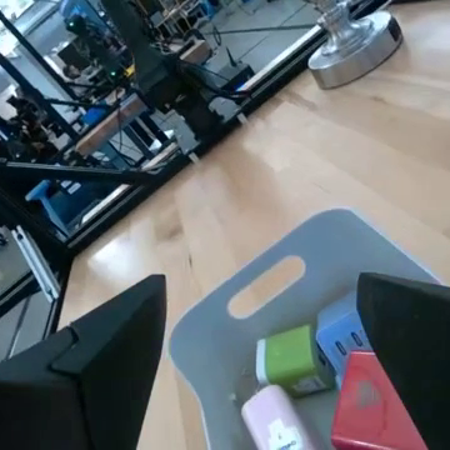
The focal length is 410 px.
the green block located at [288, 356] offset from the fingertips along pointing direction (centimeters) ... 10.3
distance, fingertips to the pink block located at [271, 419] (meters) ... 0.129
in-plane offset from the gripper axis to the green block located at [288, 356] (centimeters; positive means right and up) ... 2.4, -10.4
